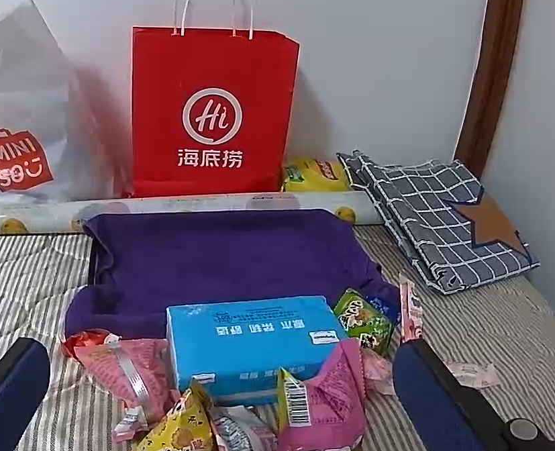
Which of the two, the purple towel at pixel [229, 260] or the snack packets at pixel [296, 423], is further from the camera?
the purple towel
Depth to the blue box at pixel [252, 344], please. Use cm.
33.0 centimeters
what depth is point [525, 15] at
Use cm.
63.6 centimeters
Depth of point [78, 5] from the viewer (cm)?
50.3 centimeters
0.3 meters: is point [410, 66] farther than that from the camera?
yes
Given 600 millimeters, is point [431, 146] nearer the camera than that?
no
